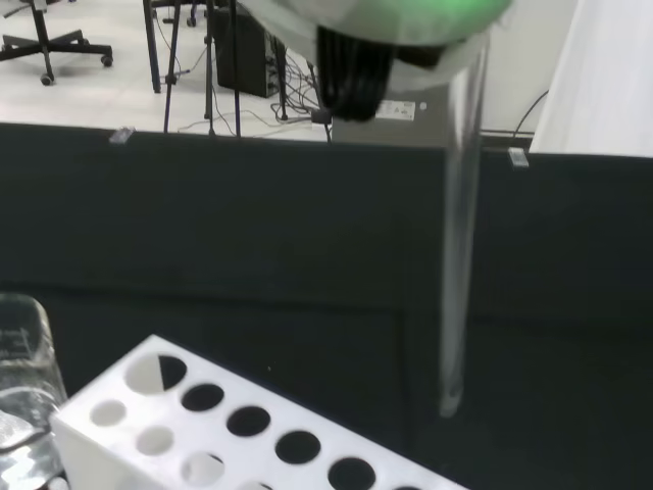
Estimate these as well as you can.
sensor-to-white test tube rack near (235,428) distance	307 mm
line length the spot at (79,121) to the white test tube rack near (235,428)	2665 mm
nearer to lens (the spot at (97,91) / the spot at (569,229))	The spot at (569,229)
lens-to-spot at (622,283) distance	566 mm
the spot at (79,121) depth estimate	2688 mm
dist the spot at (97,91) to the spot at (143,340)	2847 mm
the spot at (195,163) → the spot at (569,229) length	422 mm
